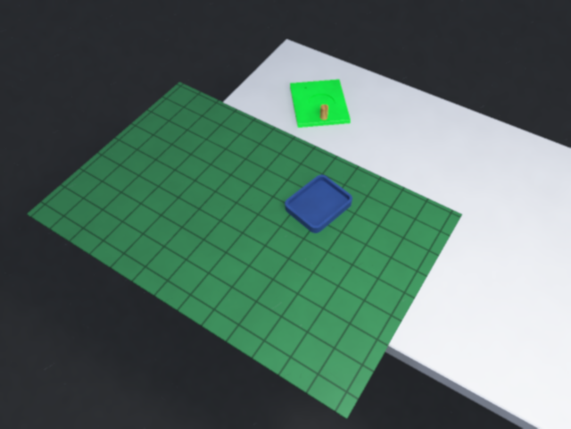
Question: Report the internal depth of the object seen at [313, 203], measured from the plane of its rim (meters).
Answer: 0.010

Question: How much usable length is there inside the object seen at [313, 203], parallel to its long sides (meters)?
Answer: 0.085

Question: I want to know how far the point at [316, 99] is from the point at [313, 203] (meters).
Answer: 0.251

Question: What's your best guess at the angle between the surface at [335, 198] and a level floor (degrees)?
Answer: 0

